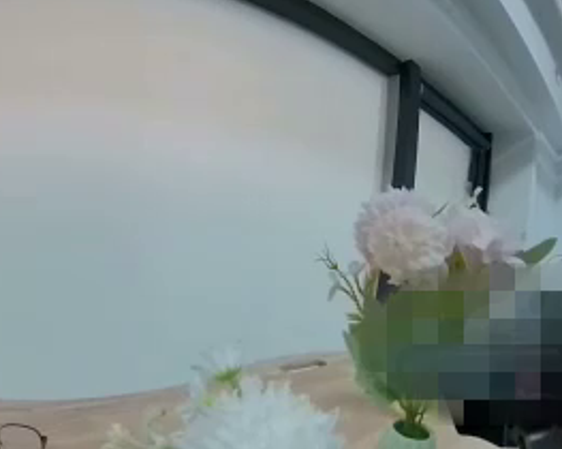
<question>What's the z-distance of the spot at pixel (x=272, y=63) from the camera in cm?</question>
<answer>102.3 centimetres</answer>
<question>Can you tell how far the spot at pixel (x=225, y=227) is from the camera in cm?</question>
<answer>93.3 centimetres</answer>
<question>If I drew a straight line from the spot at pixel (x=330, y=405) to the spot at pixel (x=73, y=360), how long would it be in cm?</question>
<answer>64.9 centimetres</answer>
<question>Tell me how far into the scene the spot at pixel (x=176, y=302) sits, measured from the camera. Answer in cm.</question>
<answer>83.9 centimetres</answer>
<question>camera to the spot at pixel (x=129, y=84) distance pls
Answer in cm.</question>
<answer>77.0 centimetres</answer>
